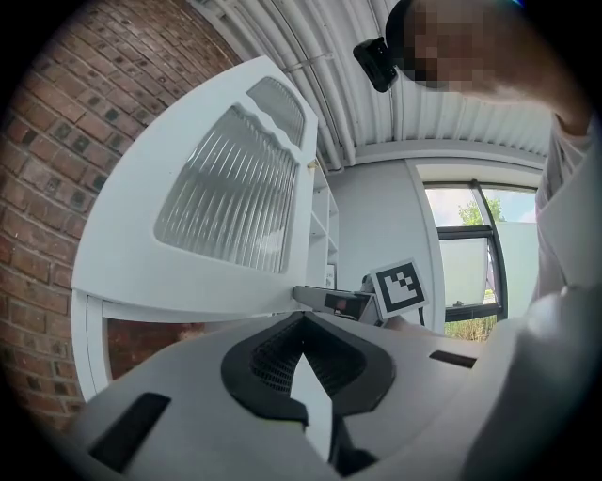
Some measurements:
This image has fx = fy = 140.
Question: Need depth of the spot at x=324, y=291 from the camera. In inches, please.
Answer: ~7.9 inches

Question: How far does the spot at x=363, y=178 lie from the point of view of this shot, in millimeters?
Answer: ~1431 millimeters

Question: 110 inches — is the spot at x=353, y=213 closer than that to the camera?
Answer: Yes

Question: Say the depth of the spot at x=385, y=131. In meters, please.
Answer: ~1.244 meters

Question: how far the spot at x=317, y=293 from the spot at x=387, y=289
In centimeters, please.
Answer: ~9.8 centimeters

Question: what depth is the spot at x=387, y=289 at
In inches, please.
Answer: ~6.0 inches

